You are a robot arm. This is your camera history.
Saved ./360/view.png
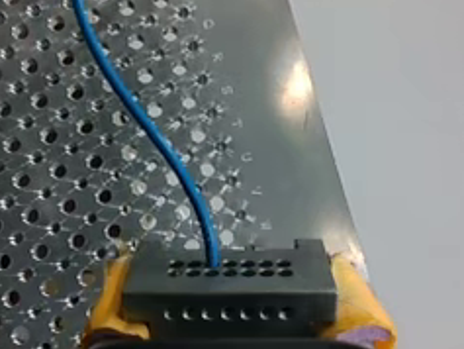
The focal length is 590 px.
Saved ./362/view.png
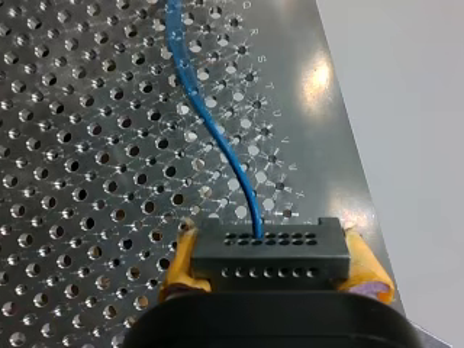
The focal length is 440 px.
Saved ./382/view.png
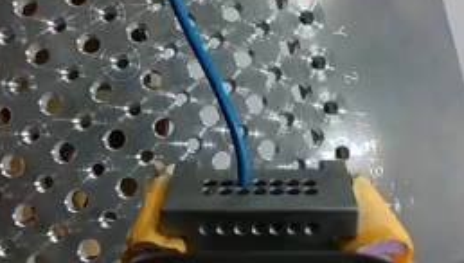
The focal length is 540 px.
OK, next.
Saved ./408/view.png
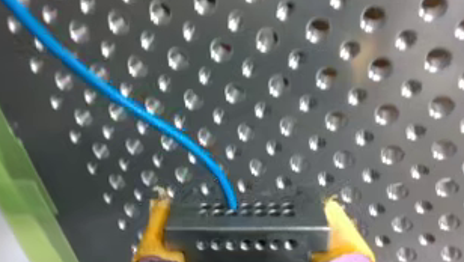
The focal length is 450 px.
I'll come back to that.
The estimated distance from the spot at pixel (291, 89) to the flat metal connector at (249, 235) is 9.2 cm.
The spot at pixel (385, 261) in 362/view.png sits 30.0 cm from the camera.
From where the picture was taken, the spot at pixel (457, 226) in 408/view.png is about 20.5 cm away.
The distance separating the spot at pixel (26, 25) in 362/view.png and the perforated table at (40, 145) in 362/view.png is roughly 8.2 cm.
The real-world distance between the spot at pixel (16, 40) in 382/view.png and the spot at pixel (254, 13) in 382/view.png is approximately 9.6 cm.
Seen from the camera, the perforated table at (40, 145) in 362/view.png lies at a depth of 30.0 cm.
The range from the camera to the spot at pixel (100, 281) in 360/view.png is 31.5 cm.
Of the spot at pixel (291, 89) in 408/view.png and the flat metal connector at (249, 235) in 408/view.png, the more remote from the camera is the spot at pixel (291, 89) in 408/view.png.
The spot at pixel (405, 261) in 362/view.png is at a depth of 31.1 cm.
